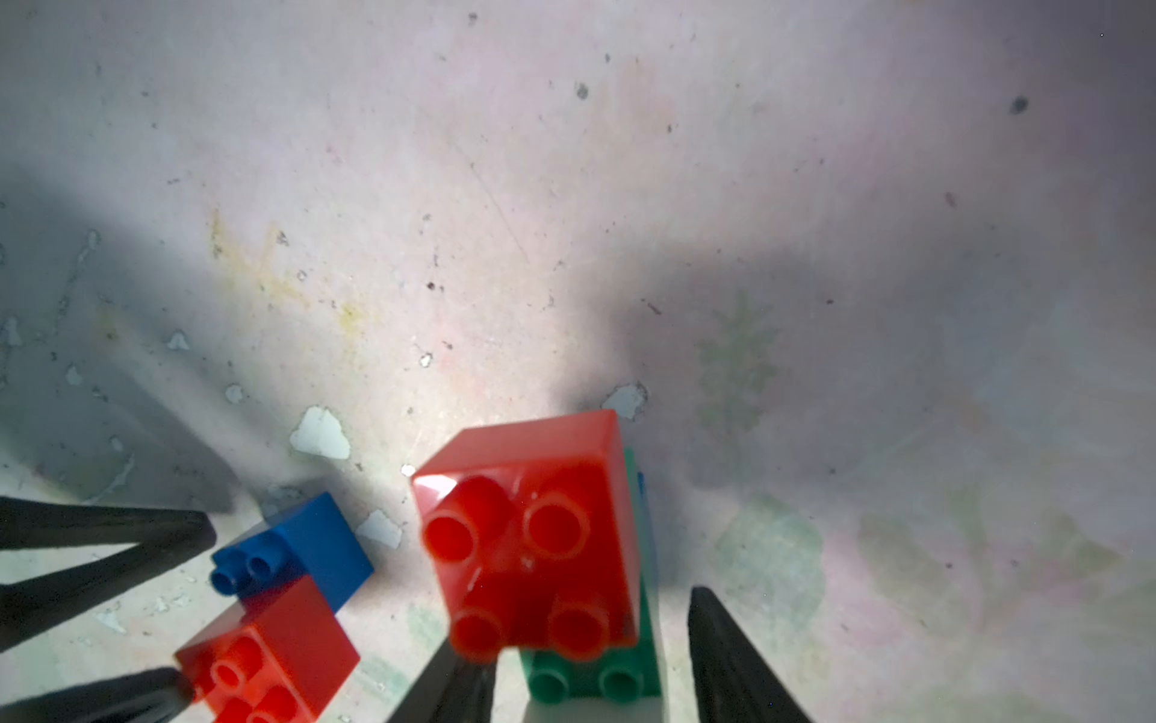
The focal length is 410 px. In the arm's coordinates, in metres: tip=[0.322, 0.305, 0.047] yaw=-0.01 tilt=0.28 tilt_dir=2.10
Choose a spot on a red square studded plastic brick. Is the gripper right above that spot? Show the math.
Red square studded plastic brick: at (271, 661)
Going straight down, the gripper lands at: (598, 519)
Error right in the picture ≈ -0.082 m
Error up in the picture ≈ -0.024 m
Picture right, in the arm's axes = (cos(yaw), sin(yaw)) = (cos(-0.01), sin(-0.01)) = (1.000, -0.010)
Picture up, in the arm's axes = (-sin(yaw), cos(yaw)) = (0.010, 1.000)
Move = error right · picture right + error up · picture up = -0.082 · (1.000, -0.010) + (-0.024) · (0.010, 1.000) = (-0.082, -0.023) m
Target = tip + move = (0.322, 0.305) + (-0.082, -0.023) = (0.240, 0.282) m
Distance to move = √((-0.082)² + (-0.023)²) = 0.085 m
Lined up (within 0.02 m)? 0.085 ≥ 0.02, so no
